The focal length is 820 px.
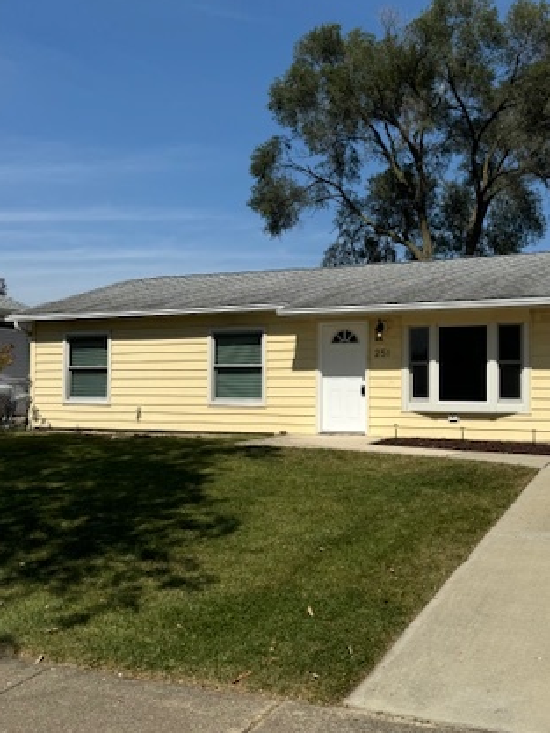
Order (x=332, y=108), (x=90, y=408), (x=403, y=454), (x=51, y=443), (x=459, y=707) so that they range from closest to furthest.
(x=459, y=707), (x=403, y=454), (x=51, y=443), (x=90, y=408), (x=332, y=108)

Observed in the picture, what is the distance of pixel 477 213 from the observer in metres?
33.1

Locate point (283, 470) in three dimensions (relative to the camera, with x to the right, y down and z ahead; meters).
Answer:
(0.12, 1.32, 10.44)

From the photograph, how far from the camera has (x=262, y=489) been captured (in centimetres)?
920

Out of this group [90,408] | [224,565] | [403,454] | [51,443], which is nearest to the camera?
[224,565]

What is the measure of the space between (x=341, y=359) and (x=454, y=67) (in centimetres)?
2074

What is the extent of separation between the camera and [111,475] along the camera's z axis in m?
10.5

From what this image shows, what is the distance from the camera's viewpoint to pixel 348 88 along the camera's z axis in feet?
110

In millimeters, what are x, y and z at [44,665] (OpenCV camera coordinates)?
(-1284, 1673, 4686)

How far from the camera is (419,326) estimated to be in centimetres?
1430

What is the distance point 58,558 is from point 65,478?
144 inches

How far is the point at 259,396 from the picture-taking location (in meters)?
16.1

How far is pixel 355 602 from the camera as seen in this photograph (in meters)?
5.42

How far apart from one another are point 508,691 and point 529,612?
1240mm

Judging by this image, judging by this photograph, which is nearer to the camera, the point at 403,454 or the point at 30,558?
the point at 30,558

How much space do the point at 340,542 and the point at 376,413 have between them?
7999 millimetres

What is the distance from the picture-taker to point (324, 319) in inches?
604

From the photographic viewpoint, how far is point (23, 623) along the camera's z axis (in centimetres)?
530

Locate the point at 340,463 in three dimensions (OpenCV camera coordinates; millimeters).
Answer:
(875, 1294, 10938)

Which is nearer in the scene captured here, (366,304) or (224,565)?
(224,565)

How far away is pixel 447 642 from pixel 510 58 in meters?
30.9

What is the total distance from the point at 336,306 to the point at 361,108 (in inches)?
854

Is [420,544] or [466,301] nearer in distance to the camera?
[420,544]
